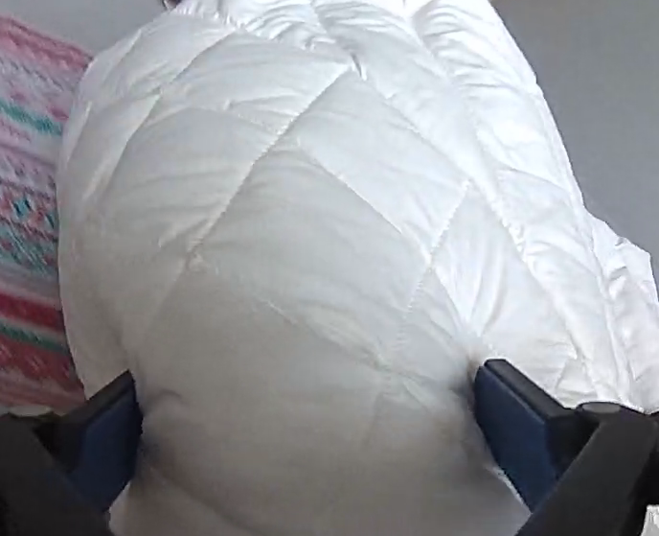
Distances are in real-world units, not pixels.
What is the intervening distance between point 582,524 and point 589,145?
6.003ft

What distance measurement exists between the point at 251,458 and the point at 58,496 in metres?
0.06

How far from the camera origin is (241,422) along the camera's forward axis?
0.435 feet

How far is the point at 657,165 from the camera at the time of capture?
157.6 cm

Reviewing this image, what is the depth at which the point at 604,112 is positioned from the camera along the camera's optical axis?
172.6cm

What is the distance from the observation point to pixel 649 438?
0.312ft

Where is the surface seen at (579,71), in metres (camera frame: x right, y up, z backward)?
(0.689, 0.527, -1.811)

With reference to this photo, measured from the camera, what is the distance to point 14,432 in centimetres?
9.5

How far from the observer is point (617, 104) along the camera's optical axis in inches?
66.84

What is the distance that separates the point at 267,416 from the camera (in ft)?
0.44

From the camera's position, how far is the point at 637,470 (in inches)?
3.37

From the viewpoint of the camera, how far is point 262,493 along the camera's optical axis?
0.428ft

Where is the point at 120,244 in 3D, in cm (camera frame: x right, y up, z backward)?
(-4.5, 0.5, -14.9)

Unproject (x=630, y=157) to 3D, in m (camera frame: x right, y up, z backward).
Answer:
(0.749, 0.263, -1.643)
